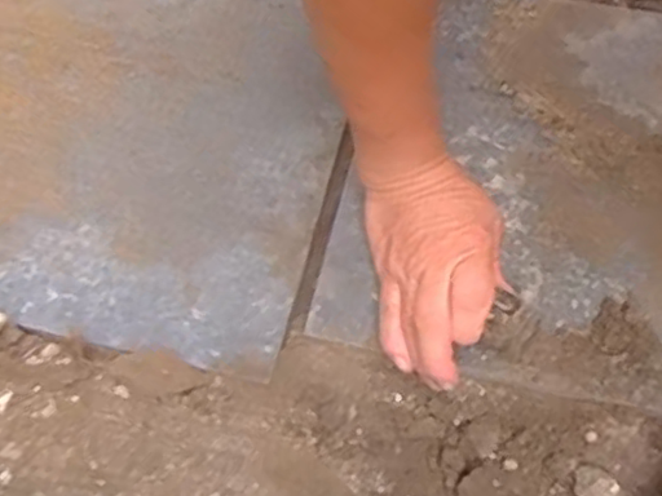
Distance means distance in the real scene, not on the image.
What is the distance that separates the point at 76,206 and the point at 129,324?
0.303 feet

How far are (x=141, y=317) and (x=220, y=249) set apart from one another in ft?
0.21

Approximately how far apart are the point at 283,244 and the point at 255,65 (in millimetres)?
148

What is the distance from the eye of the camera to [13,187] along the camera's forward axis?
0.53 metres

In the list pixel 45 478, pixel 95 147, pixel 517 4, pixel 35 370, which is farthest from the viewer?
pixel 517 4

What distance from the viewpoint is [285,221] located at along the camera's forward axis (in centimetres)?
52.4

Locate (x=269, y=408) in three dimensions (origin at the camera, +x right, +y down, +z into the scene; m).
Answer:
(-0.037, 0.097, 0.483)

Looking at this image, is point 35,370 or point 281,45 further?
point 281,45

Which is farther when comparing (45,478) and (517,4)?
(517,4)

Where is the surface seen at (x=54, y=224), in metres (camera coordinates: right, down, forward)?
(-0.177, -0.015, 0.522)

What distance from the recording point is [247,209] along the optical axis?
1.729 feet

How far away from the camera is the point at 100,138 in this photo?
0.55 m

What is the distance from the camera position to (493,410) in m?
0.48

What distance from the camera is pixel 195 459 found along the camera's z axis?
0.45 meters

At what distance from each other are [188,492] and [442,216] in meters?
0.21

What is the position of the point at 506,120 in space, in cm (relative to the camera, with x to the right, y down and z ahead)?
(12.4, -9.0, 55.2)

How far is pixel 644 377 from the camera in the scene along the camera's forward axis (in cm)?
46.0

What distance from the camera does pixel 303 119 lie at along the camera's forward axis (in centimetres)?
55.8

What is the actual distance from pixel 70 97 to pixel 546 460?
40.0cm

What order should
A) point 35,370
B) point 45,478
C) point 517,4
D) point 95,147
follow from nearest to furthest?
point 45,478, point 35,370, point 95,147, point 517,4

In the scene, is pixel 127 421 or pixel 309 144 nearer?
pixel 127 421

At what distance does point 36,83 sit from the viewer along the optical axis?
1.873 feet

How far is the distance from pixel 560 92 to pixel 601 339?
18.9 cm
